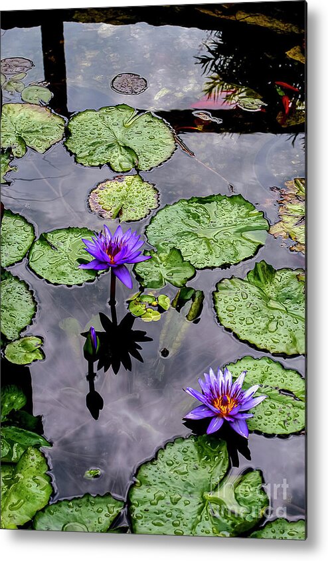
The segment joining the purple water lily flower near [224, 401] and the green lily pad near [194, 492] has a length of 0.17 metres.
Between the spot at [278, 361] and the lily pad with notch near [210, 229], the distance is 0.27 metres.
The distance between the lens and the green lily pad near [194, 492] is 1.32 metres.
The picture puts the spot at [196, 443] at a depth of 1.33 metres.
